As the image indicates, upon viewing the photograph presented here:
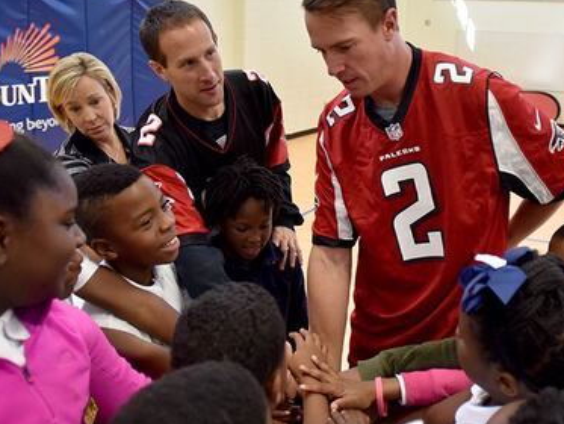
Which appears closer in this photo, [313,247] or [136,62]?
[313,247]

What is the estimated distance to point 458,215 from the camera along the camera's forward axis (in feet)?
6.23

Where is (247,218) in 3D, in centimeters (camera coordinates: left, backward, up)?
(11, -222, -2)

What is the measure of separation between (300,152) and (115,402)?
8.23 meters

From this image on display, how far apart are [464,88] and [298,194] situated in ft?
17.1

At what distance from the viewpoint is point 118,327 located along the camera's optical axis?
1639 mm

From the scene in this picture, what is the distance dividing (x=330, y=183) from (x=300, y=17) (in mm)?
8497

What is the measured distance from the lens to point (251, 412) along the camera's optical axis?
0.89 m

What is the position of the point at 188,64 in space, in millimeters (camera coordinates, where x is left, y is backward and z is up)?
(291, -2245, 461)

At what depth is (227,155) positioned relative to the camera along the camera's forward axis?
2307mm

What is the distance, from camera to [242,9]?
349 inches

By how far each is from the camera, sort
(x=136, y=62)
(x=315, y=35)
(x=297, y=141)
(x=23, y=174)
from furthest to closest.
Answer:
1. (x=297, y=141)
2. (x=136, y=62)
3. (x=315, y=35)
4. (x=23, y=174)

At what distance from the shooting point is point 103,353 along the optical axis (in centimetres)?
134

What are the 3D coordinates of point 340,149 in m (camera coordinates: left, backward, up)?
(-0.17, -2.03, 0.18)

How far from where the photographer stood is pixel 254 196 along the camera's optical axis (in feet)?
7.22

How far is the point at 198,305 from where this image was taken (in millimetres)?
1259

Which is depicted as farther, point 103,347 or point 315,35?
point 315,35

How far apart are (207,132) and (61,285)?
1228mm

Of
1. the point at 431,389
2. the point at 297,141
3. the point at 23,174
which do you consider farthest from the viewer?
the point at 297,141

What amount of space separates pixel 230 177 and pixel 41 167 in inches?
44.0

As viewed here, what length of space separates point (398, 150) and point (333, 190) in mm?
239

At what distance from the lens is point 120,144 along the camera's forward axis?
2896mm

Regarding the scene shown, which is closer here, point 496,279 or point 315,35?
point 496,279
